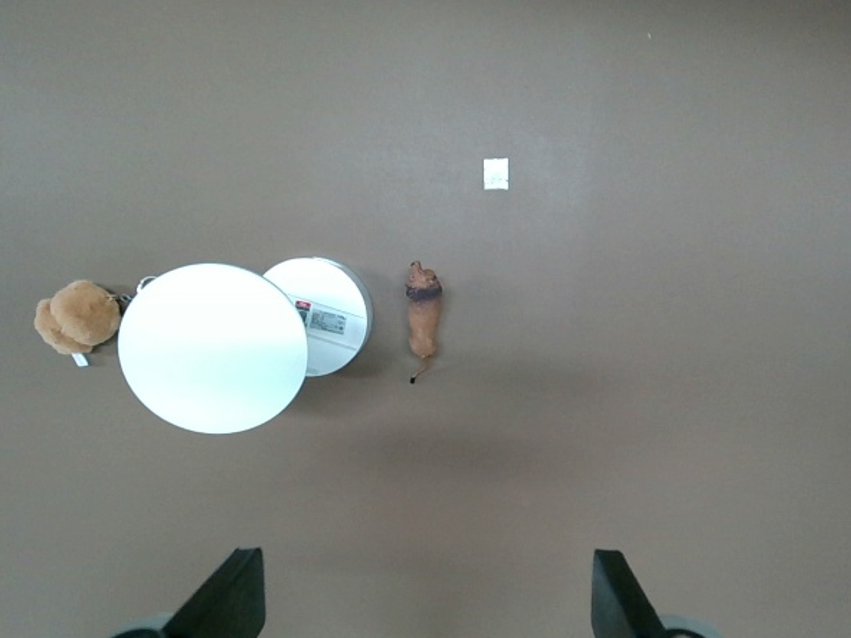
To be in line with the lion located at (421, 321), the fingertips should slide 3.2 centimeters to the left.
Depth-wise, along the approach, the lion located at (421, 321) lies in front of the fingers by 37.4 centimeters.
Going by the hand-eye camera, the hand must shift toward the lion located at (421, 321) up.
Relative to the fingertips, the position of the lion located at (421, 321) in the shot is higher.
